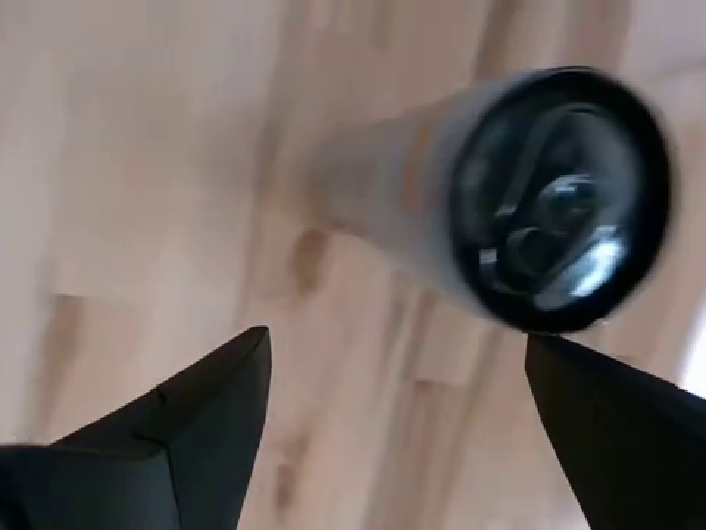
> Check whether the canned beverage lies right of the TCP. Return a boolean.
True
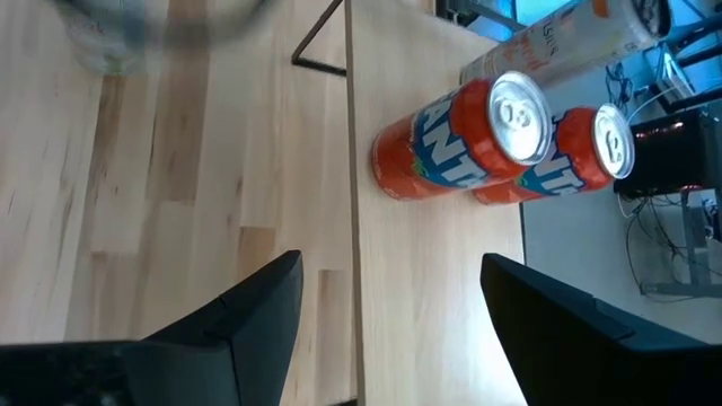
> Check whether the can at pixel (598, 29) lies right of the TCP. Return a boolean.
True
